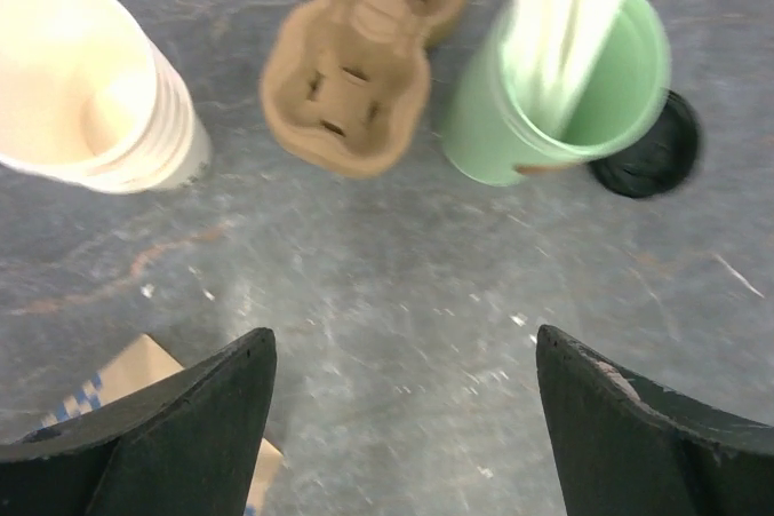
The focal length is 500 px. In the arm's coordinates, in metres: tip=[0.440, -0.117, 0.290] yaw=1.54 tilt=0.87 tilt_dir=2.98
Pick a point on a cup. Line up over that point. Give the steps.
Cup: pixel (497, 149)
Spot straight below the gripper: (357, 292)
Error right in the picture ≈ 0.092 m
Error up in the picture ≈ 0.101 m
Picture right, in the arm's axes = (cos(yaw), sin(yaw)) = (cos(1.54), sin(1.54)) = (0.031, 1.000)
Picture up, in the arm's axes = (-sin(yaw), cos(yaw)) = (-1.000, 0.031)
Move = error right * picture right + error up * picture up = 0.092 * (0.031, 1.000) + 0.101 * (-1.000, 0.031) = (-0.098, 0.095) m
New position = tip + move = (0.440, -0.117) + (-0.098, 0.095) = (0.342, -0.022) m
Length of the move = sqrt((-0.098)^2 + 0.095^2) = 0.136 m
Lined up before the move (within 0.02 m)? 0.136 >= 0.02, so no
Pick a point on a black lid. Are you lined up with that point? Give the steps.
Black lid: pixel (646, 168)
Spot straight below the gripper: (357, 292)
Error right in the picture ≈ 0.254 m
Error up in the picture ≈ 0.106 m
Picture right, in the arm's axes = (cos(yaw), sin(yaw)) = (cos(1.54), sin(1.54)) = (0.031, 1.000)
Picture up, in the arm's axes = (-sin(yaw), cos(yaw)) = (-1.000, 0.031)
Move = error right * picture right + error up * picture up = 0.254 * (0.031, 1.000) + 0.106 * (-1.000, 0.031) = (-0.098, 0.257) m
New position = tip + move = (0.440, -0.117) + (-0.098, 0.257) = (0.342, 0.140) m
Length of the move = sqrt((-0.098)^2 + 0.257^2) = 0.275 m
Lined up (within 0.02 m)? 0.275 >= 0.02, so no
